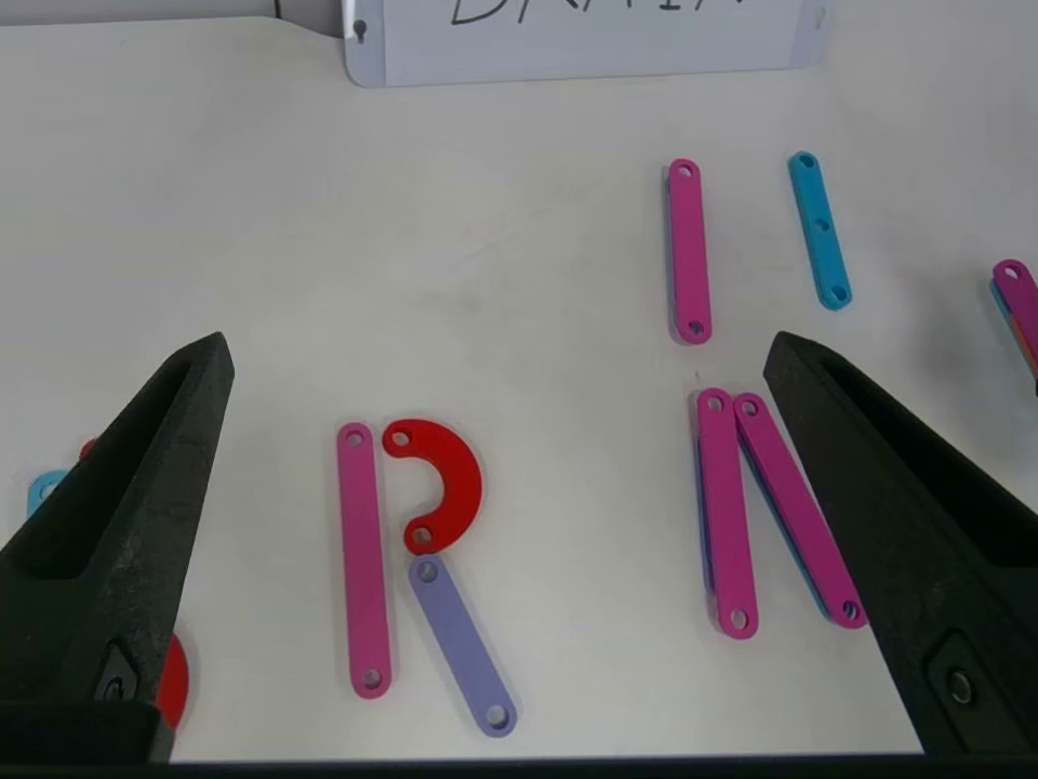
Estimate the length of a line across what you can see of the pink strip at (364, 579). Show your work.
Physical size ≈ 12.9 cm
Edges: (355, 423), (372, 698)
Size in the image = √((372 − 355)² + (698 − 423)²) = 276 px
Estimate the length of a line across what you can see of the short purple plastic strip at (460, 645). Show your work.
Physical size ≈ 8.8 cm
Edges: (417, 557), (505, 734)
Size in the image = √((505 − 417)² + (734 − 557)²) = 198 px
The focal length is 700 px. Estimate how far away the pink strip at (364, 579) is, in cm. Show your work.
Depth = focal length × physical size / size in the image = 700 × 12.9 / 276 = 32.7 cm
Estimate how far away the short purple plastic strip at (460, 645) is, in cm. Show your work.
Depth = focal length × physical size / size in the image = 700 × 8.8 / 198 = 31.1 cm
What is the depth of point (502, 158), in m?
0.448
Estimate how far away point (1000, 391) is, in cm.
42.3
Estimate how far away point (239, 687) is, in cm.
30.7
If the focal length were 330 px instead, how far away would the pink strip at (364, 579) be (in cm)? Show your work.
Depth = focal length × physical size / size in the image = 330 × 12.9 / 276 = 15.4 cm
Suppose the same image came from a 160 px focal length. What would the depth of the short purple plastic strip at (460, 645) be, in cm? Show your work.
Depth = focal length × physical size / size in the image = 160 × 8.8 / 198 = 7.1 cm
